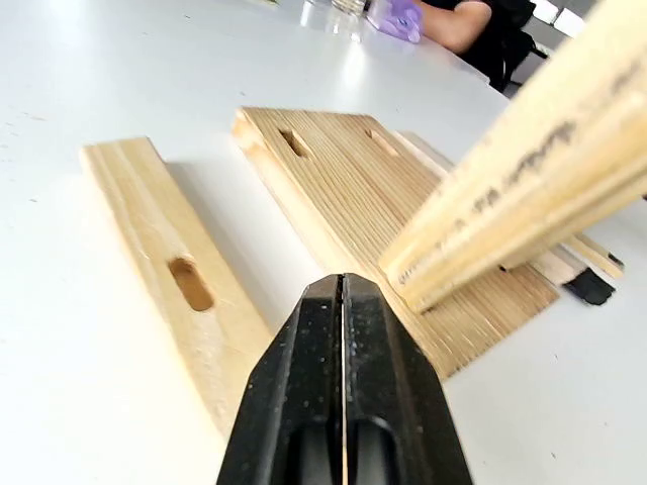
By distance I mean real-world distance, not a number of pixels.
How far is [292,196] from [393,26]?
0.750m

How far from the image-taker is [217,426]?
0.342ft

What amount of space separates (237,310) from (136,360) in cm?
4.2

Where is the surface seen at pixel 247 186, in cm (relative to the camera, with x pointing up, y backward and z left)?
(5.3, -21.2, 6.0)

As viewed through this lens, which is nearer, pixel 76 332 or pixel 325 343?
pixel 325 343

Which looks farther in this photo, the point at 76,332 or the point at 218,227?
the point at 218,227

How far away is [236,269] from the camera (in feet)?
0.541

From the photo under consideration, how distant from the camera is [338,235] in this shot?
0.174 meters

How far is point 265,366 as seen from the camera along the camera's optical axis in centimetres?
6.4

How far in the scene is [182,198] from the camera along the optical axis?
0.518 feet

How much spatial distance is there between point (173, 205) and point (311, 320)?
118mm

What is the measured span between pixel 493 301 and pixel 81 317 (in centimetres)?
21.0

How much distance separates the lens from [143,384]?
0.117 metres

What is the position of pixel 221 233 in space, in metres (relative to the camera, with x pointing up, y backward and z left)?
(0.017, -0.177, 0.065)

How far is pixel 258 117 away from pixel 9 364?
196 millimetres

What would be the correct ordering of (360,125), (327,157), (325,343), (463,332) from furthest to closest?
1. (360,125)
2. (327,157)
3. (463,332)
4. (325,343)

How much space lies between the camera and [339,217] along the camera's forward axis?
18.4 cm

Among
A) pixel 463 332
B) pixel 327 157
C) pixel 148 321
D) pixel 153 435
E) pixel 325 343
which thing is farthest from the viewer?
pixel 327 157

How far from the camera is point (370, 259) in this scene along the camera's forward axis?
171 mm

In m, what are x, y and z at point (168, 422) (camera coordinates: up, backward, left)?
(-0.058, -0.112, 0.060)

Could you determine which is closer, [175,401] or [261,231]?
[175,401]

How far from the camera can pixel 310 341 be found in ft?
0.216

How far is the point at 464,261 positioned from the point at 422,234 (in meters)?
0.023
